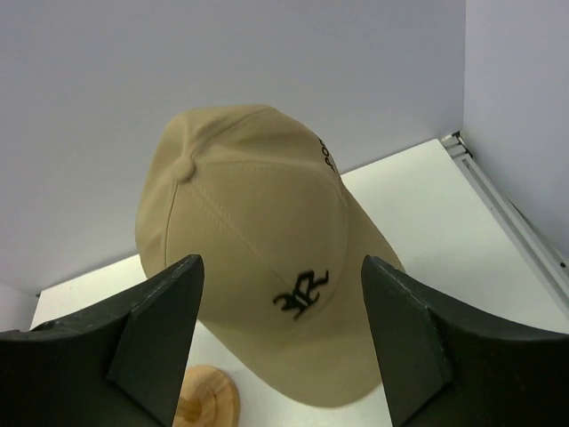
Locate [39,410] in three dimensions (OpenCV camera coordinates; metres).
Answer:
(-0.039, 0.032, 0.056)

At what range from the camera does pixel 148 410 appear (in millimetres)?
91

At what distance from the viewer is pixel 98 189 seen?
74.0 centimetres

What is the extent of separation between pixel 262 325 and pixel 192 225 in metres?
0.096

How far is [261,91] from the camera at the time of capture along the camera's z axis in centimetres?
62.9

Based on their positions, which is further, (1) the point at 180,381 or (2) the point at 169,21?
(2) the point at 169,21

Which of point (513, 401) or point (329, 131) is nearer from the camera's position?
point (513, 401)

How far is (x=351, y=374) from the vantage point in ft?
0.888

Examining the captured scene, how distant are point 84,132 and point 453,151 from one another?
74.1cm

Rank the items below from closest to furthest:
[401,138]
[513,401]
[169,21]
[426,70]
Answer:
[513,401], [169,21], [426,70], [401,138]

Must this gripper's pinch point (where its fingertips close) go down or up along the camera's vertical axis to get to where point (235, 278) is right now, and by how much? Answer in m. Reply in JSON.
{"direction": "down", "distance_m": 0.024}

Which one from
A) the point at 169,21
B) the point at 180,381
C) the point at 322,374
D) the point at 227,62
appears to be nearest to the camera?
the point at 180,381

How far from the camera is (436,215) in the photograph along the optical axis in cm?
66.3

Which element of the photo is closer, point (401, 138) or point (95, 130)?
point (95, 130)

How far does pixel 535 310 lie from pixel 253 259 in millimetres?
507

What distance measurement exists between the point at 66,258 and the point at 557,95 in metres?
1.049

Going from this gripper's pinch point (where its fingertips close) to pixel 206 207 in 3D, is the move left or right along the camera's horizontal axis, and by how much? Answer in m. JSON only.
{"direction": "left", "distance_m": 0.043}

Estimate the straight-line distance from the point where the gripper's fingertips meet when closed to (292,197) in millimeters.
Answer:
81

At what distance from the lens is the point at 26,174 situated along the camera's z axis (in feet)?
2.235

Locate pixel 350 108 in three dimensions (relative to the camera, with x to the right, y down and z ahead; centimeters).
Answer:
(13.4, -20.5, 68.7)

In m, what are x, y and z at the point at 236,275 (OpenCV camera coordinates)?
(-0.029, 0.040, 0.223)

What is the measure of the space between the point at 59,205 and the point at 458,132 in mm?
894

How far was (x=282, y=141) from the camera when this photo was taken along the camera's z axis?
0.250 m

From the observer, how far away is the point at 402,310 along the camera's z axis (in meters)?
0.095

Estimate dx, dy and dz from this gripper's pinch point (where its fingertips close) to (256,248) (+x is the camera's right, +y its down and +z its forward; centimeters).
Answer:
(-1.3, 0.4, 6.7)

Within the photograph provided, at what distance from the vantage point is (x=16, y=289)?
95.2cm

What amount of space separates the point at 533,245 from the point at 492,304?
0.435 ft
